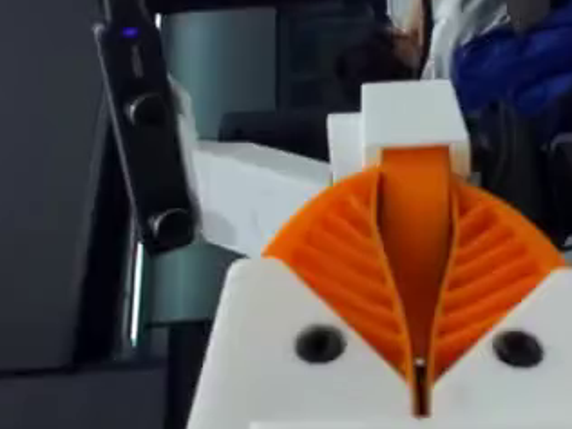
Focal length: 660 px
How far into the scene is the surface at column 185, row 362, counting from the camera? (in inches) Roughly 80.6 inches from the viewpoint.
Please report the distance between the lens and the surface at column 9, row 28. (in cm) It's about 293.1 centimeters away.
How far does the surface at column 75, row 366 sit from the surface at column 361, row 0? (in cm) I get 206.7 centimeters.
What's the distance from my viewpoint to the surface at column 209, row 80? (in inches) Approximately 137.9 inches.
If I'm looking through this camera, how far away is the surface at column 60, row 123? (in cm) 277.1 centimeters.
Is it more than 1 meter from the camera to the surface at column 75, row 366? Yes
